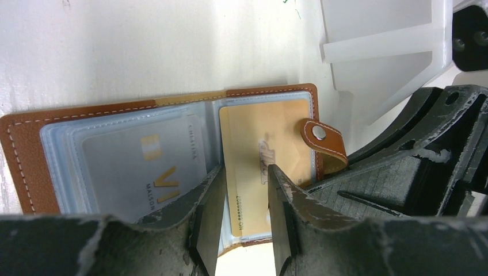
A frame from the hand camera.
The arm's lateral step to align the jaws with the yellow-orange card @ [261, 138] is 1.0 centimeters right.
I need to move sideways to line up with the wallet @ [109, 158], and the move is 6.1 centimeters left.
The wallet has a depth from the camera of 11.1 centimeters.
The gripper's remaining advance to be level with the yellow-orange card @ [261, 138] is 1.0 centimeters.
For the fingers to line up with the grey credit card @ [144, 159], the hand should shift 4.8 centimeters left.
